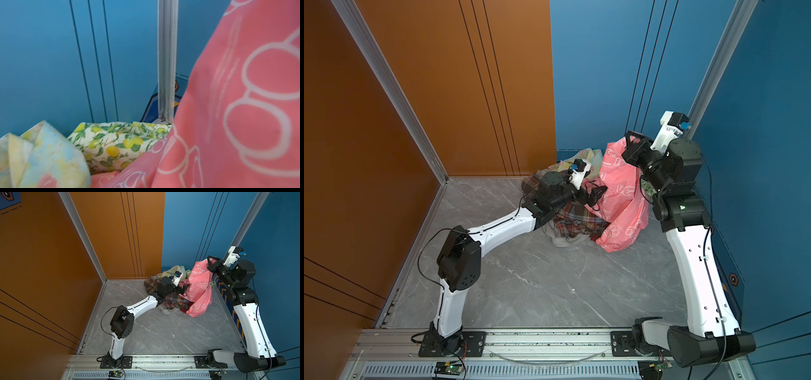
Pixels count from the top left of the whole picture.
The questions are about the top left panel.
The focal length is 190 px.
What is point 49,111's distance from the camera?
1.405 feet

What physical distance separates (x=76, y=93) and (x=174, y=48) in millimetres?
312

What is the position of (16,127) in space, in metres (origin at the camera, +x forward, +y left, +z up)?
(0.390, 0.233, -0.056)

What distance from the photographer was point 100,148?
1.238 feet

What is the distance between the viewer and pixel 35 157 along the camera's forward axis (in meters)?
0.340

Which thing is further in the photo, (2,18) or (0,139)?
(0,139)

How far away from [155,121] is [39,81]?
1.310 feet

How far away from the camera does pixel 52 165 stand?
33.7 centimetres

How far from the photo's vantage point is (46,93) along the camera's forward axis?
41.4 centimetres

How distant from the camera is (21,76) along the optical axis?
0.374 metres

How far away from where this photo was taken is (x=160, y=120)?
713mm

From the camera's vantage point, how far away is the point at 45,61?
39.6 cm

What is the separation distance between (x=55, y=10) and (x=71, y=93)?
158 millimetres

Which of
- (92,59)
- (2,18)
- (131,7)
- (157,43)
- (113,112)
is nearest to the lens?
(2,18)

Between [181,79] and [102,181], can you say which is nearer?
[102,181]

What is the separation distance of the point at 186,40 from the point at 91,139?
376 mm

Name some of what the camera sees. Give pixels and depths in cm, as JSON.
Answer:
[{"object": "aluminium corner post", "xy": [167, 23], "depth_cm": 57.6}, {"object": "pastel yellow cloth", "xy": [33, 176], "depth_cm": 32.9}, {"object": "lemon-print cloth", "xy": [119, 144], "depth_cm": 37.7}]

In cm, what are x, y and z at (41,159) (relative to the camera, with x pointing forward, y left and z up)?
(33.9, 16.8, -9.7)
